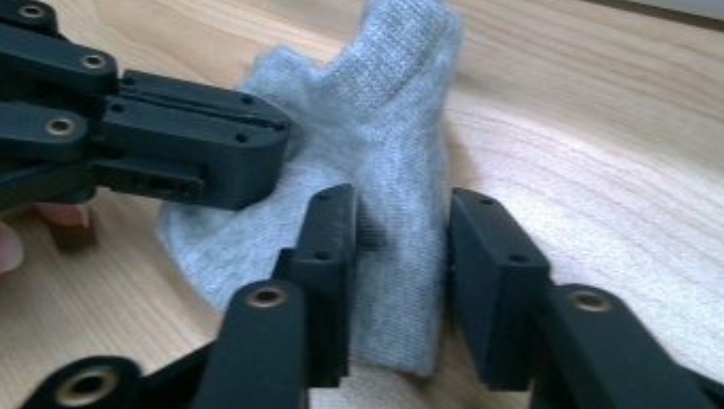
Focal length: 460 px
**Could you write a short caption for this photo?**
Black grippers close in on a grey knitted sock on a wooden tabletop.

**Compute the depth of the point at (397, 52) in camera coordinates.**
3.7 in.

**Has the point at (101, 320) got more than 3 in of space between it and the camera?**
Yes.

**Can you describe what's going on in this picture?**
A grey knitted item that looks like a sock lies on a light wood-grain surface. Black gripper jaws are positioned around it, with one gripper reaching in from the left and a pair of jaws at the bottom. Some fingertips are partly visible at the left edge.

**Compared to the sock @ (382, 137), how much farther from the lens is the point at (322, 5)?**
3.2 in.

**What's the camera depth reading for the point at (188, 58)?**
7.3 in.

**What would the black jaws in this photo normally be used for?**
Gripping and picking up objects

